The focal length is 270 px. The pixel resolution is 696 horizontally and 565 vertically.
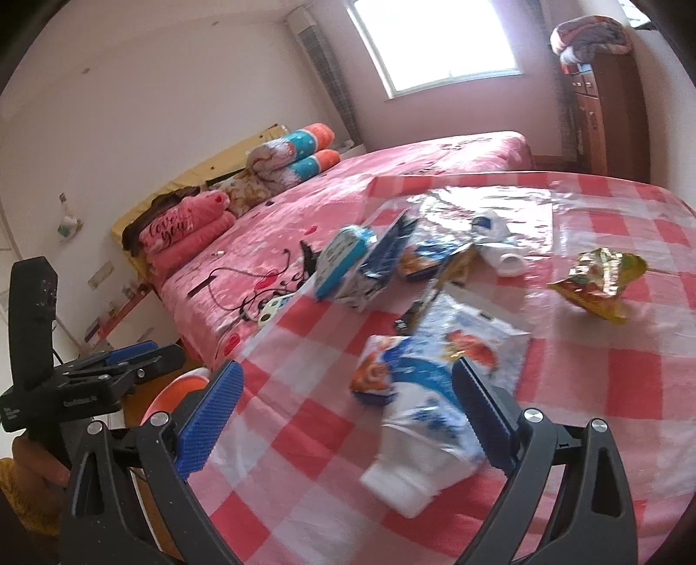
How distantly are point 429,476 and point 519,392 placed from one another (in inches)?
3.43

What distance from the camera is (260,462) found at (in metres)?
0.18

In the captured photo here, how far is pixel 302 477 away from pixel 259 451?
0.166ft

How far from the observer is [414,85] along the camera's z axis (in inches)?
84.22

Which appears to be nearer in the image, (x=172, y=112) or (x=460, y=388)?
(x=460, y=388)

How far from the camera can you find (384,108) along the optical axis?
2393 millimetres

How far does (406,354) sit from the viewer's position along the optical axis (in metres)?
0.17

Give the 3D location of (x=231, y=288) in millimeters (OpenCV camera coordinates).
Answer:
(-369, 2, 773)

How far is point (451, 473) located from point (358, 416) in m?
0.09

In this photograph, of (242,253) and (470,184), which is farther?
(242,253)

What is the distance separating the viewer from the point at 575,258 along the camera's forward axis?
0.661ft

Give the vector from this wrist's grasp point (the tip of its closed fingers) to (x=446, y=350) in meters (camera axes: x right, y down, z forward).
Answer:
(0.058, 0.002, 0.027)

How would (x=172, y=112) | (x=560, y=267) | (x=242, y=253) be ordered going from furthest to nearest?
(x=172, y=112) > (x=242, y=253) > (x=560, y=267)

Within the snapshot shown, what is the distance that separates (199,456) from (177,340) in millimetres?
1950

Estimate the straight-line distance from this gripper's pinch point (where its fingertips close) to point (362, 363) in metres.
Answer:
0.07

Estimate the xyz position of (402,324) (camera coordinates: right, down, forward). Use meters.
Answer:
(0.044, 0.031, 0.226)

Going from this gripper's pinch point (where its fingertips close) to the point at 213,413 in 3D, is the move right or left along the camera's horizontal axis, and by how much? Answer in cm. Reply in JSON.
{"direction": "left", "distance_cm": 5.1}

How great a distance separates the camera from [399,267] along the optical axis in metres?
0.29

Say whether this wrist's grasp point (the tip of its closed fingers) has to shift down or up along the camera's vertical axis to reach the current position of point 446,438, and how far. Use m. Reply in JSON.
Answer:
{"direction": "down", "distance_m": 0.042}

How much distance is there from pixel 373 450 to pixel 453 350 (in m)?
0.09

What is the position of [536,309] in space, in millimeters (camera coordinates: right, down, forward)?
(157, 18, 188)

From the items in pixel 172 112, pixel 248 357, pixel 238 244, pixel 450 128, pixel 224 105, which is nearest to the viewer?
pixel 248 357

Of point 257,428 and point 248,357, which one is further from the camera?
point 248,357

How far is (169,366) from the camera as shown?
0.15 m

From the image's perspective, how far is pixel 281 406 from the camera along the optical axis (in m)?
0.22

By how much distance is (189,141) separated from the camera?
174.4 centimetres

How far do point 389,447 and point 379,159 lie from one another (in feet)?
5.49
